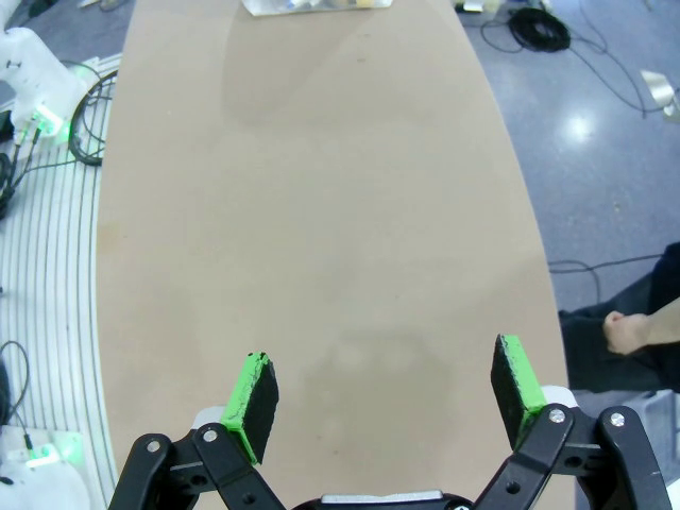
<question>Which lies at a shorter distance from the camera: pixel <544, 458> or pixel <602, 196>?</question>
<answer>pixel <544, 458></answer>
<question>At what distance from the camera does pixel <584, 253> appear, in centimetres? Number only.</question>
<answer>120.4</answer>
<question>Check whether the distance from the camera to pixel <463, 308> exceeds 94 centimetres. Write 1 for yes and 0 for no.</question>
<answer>0</answer>
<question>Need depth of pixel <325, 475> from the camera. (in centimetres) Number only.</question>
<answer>35.0</answer>
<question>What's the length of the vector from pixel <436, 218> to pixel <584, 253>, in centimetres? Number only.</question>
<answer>113.4</answer>
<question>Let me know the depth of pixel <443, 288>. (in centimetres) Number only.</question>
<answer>38.5</answer>
